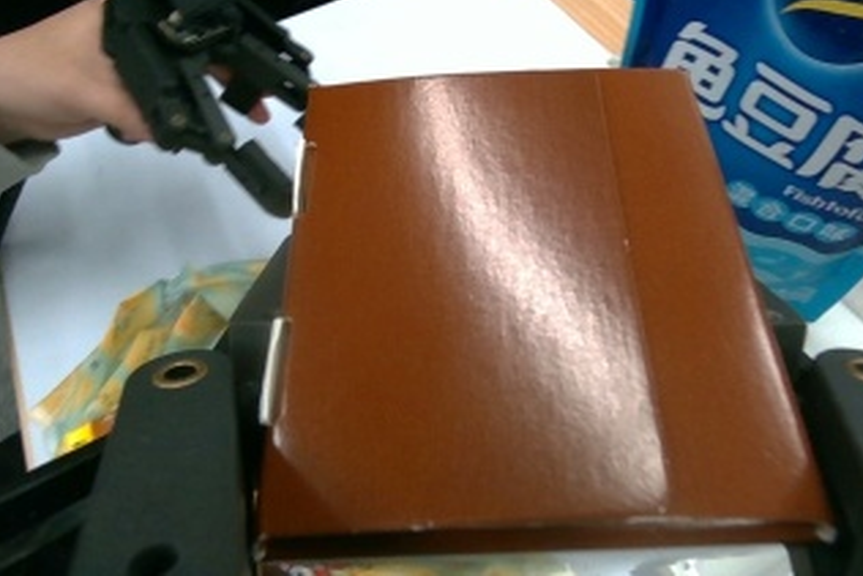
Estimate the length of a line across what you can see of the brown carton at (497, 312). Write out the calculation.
Actual span ≈ 6.0 cm
Edge pixels: (288, 320), (763, 303)
Span in the image = √((763 - 288)² + (320 - 303)²) = 475 px
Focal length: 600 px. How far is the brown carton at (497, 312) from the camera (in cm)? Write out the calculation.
Distance from the camera = focal length × actual span / span in the image = 600 × 6.0 / 475 = 7.6 cm
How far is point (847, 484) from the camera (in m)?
0.060
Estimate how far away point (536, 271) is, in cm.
7.7
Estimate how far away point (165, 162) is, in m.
0.476
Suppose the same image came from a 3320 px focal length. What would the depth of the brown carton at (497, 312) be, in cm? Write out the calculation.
Distance from the camera = focal length × actual span / span in the image = 3320 × 6.0 / 475 = 41.9 cm
